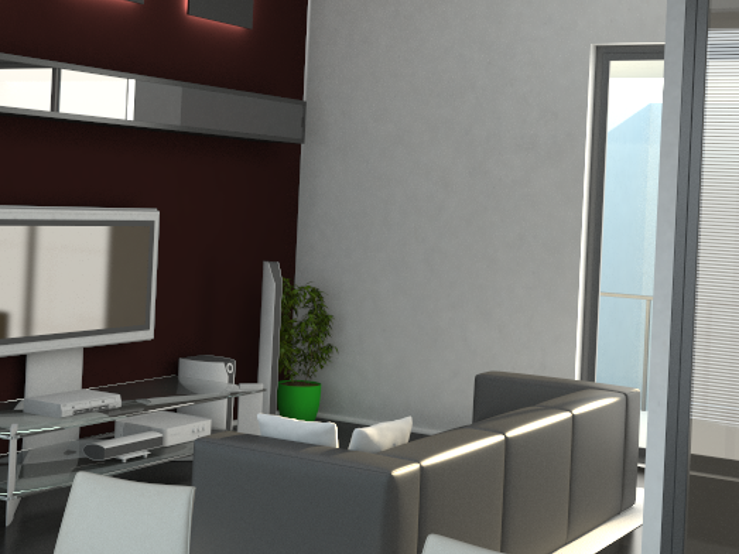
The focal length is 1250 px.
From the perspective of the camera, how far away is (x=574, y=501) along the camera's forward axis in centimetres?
610

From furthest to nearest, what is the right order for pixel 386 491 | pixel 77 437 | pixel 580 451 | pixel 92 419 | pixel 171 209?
pixel 171 209 > pixel 77 437 > pixel 92 419 > pixel 580 451 > pixel 386 491

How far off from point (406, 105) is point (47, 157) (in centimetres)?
273

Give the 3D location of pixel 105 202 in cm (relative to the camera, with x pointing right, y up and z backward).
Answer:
(-159, 45, -758)

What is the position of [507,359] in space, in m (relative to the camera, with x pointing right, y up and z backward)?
(0.93, -0.55, -8.48)

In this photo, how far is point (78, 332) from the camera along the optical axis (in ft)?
23.6

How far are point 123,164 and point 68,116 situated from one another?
876 millimetres

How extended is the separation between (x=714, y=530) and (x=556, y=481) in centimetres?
268

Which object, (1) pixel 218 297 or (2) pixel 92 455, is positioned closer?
(2) pixel 92 455

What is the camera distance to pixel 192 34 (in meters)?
8.13

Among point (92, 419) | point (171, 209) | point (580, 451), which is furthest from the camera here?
point (171, 209)

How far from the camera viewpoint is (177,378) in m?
8.04

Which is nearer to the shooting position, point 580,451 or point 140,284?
point 580,451

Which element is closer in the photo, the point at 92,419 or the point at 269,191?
the point at 92,419

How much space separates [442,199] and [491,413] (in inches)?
81.7

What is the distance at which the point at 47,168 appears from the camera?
23.5 feet

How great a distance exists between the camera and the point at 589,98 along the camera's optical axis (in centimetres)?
813

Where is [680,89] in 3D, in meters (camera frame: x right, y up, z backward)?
(0.80, 0.48, -3.19)

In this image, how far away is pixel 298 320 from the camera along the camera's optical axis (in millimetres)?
9355

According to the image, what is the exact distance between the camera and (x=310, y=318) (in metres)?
8.71

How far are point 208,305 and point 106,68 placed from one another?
72.2 inches

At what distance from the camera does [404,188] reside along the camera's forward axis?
29.0ft

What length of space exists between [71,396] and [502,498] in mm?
2566
